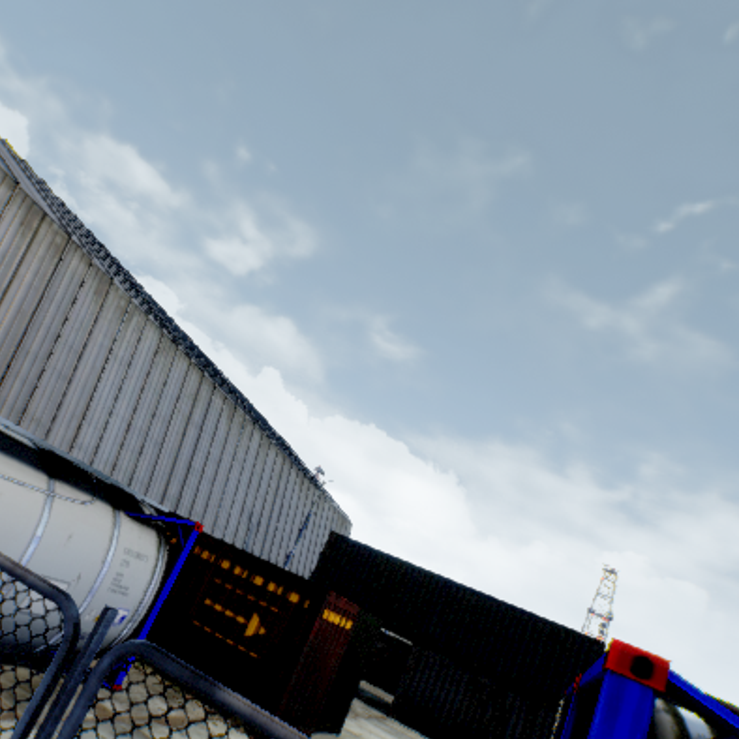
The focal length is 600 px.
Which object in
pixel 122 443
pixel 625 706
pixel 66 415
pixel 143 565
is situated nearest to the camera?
pixel 625 706

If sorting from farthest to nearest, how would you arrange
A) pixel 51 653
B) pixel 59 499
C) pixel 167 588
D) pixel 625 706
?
pixel 167 588, pixel 51 653, pixel 59 499, pixel 625 706

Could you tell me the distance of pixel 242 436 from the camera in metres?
38.2

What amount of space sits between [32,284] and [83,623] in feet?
57.7

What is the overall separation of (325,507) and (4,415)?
115 feet

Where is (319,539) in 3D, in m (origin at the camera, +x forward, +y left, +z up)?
(51.98, 4.55, -15.13)

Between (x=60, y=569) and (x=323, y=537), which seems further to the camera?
(x=323, y=537)

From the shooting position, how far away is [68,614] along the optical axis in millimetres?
2525

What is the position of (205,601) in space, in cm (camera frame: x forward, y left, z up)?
(1236, 354, -499)

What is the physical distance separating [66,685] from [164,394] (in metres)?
29.3

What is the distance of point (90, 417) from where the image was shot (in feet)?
82.5

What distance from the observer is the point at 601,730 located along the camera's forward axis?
8.31 ft

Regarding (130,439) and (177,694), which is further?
(130,439)

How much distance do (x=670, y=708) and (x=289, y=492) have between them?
43604mm

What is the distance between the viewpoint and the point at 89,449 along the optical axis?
987 inches

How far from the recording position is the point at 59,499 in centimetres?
776

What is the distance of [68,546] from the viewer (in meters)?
7.88

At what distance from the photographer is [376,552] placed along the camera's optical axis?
89.1 feet

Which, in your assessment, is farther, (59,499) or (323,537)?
(323,537)

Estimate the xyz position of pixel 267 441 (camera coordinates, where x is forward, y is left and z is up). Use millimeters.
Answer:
(41576, 7332, -5233)

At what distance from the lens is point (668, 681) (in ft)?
8.51

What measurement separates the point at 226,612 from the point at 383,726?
11522 mm

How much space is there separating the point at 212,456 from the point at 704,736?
111 feet
